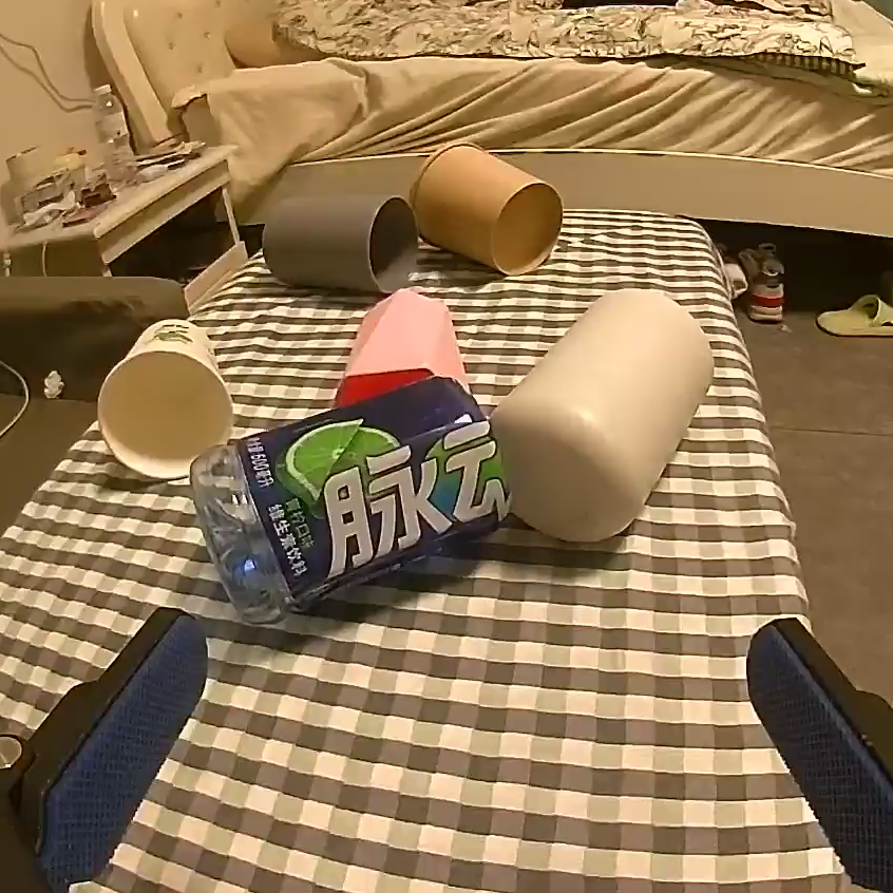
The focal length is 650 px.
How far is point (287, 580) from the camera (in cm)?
21.4
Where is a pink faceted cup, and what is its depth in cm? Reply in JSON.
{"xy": [402, 348], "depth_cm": 28.7}
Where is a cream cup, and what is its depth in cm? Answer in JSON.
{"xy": [603, 428], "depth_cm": 23.1}
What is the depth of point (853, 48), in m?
0.956
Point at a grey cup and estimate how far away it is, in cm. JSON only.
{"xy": [339, 240], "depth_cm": 42.9}
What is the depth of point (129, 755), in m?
0.077
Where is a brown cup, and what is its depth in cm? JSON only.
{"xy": [487, 208], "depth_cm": 42.9}
